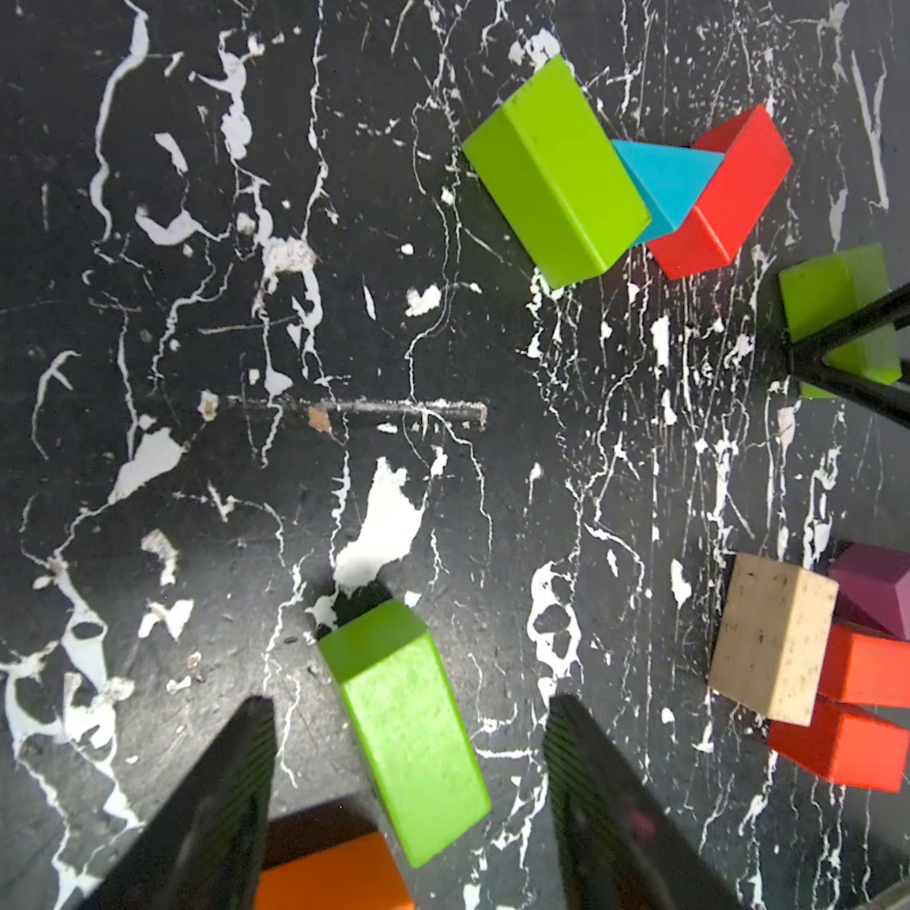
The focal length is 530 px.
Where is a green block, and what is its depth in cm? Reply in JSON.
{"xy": [380, 655], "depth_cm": 14.9}
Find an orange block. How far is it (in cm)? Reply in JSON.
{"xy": [870, 667], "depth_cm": 23.8}
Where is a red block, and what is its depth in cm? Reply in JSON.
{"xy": [707, 243], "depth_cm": 19.8}
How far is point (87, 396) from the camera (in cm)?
14.3
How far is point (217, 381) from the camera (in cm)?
15.6
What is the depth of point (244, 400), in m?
0.16
